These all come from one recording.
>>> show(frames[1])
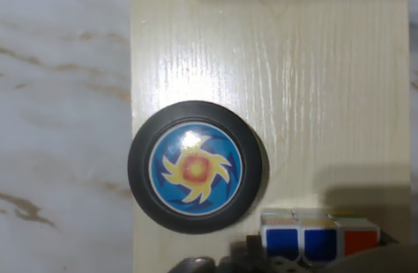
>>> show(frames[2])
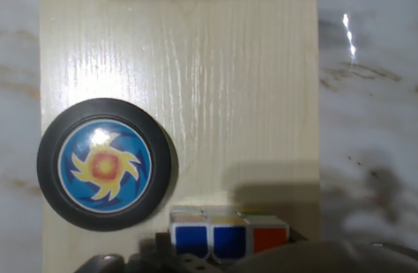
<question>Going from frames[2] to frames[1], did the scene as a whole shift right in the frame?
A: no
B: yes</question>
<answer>B</answer>
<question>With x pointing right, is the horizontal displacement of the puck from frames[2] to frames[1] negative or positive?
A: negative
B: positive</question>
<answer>B</answer>
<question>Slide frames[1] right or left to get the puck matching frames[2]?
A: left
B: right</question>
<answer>A</answer>
